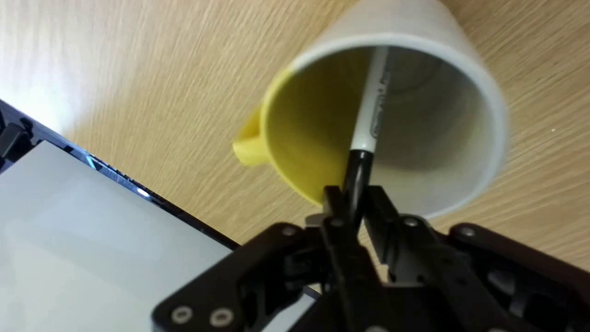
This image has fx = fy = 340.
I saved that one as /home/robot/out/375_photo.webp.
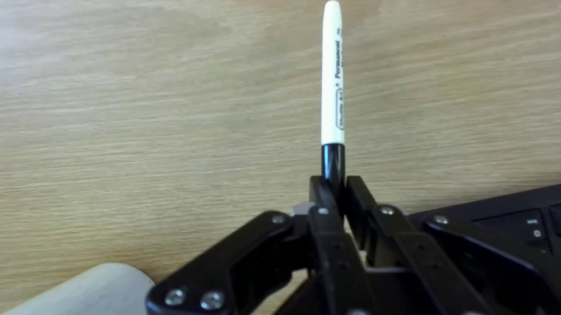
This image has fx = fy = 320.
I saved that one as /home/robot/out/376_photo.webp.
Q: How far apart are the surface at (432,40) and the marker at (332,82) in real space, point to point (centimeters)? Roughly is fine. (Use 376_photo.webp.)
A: 8cm
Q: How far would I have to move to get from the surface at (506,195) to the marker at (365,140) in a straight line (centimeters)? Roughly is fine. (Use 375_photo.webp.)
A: 17cm
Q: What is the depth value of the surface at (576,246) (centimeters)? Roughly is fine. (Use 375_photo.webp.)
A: 28cm
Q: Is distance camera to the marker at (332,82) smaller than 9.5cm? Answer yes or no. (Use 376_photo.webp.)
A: no
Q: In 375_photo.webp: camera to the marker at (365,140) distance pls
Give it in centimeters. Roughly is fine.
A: 16cm
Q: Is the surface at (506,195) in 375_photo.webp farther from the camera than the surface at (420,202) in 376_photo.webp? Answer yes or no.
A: yes
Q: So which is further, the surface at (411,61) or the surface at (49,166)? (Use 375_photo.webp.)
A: the surface at (49,166)
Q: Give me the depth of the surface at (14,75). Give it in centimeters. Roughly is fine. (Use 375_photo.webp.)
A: 33cm
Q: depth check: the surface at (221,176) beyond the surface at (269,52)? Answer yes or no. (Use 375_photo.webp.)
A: yes
